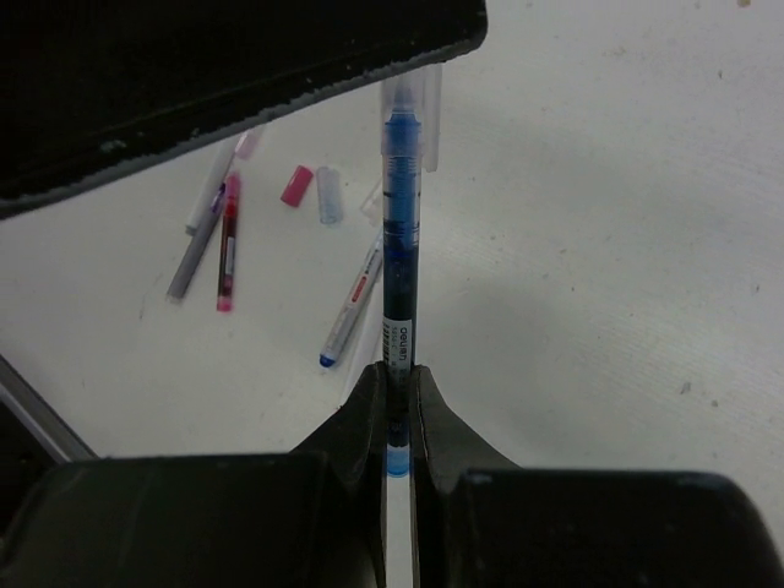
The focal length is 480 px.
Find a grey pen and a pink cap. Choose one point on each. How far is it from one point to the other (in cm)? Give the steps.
Grey pen: pixel (180, 281), depth ≈ 38.3 cm
Pink cap: pixel (295, 190), depth ≈ 36.2 cm
Gap across the image ≈ 11.8 cm
Depth gap = 38.3 − 36.2 = 2.1 cm
Total distance = √(gap across the image² + depth gap²) = √(11.8² + 2.1²) = 12.0 cm
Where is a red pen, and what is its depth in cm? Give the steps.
Position in the image: (233, 183)
Edge pixels: (223, 311), (233, 172)
Apparent span = √((233 − 223)² + (311 − 172)²) = 139 px
Real span ≈ 11.4 cm
Distance = focal length × real span / apparent span = 480 × 11.4 / 139 = 39.4 cm
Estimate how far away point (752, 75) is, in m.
0.274
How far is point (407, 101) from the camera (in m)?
0.113
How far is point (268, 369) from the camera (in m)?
0.348
